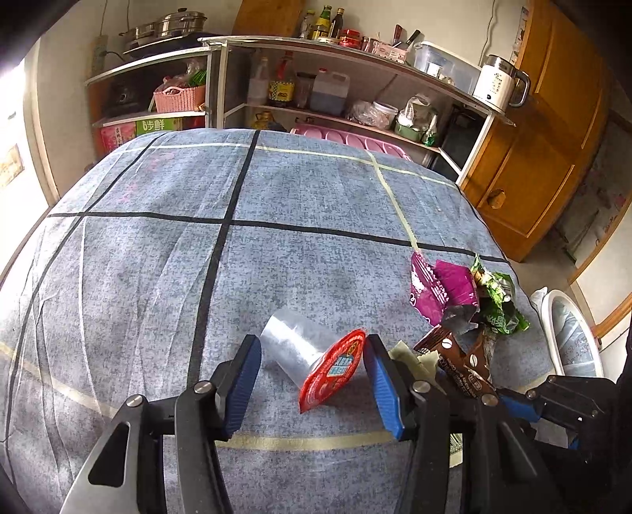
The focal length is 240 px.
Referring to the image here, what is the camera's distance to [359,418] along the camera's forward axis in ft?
0.37

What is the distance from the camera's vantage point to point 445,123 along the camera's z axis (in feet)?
3.16

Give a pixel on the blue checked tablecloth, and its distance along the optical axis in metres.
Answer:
(198,257), 0.157 metres

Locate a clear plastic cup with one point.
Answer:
[292,344]

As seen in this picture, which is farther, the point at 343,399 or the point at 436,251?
the point at 436,251

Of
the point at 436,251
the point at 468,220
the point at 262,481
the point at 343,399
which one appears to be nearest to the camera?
the point at 262,481

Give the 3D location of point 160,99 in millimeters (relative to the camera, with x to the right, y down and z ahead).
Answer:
(-586, -679, 601)

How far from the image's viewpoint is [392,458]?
99 millimetres

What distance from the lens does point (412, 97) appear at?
0.75 m

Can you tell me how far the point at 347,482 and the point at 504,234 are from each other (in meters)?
1.56

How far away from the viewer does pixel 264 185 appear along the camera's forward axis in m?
0.23

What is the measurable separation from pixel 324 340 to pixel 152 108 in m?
1.12

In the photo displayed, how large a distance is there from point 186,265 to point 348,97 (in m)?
1.22

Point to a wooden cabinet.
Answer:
(553,138)

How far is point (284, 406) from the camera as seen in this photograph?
0.11m

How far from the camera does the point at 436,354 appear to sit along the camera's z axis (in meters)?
0.13

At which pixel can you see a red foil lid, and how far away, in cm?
(336,368), 10.4 cm

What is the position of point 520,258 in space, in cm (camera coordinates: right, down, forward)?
(141.6, -12.3, 121.2)

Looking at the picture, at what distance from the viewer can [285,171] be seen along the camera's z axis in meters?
0.25

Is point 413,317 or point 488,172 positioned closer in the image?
point 413,317

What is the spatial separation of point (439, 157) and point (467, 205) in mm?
973
